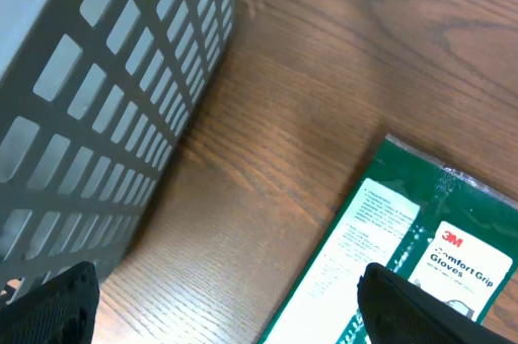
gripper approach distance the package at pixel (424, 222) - 15.9 centimeters.
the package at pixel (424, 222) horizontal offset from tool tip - Right by 17.0 centimeters.
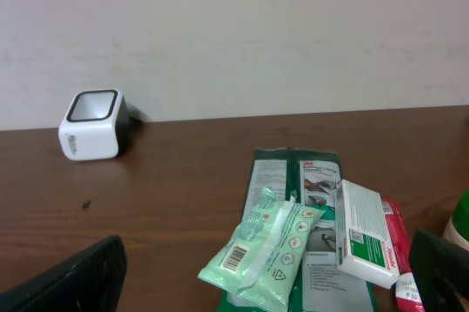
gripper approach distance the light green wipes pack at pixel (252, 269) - 11.4 centimeters.
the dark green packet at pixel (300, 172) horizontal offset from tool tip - Right by 5.4 centimeters.
